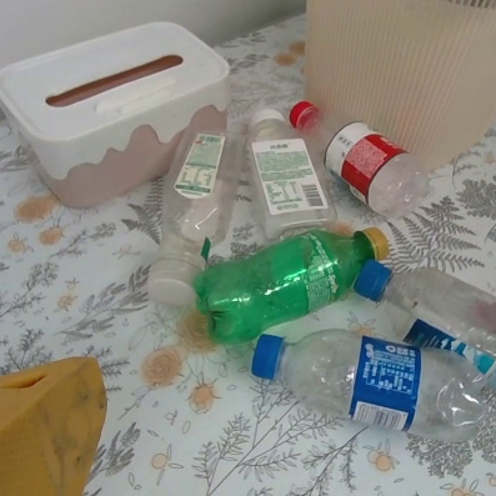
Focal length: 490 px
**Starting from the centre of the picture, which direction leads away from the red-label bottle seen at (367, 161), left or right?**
left

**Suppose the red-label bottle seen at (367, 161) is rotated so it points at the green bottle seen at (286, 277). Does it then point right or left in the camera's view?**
left

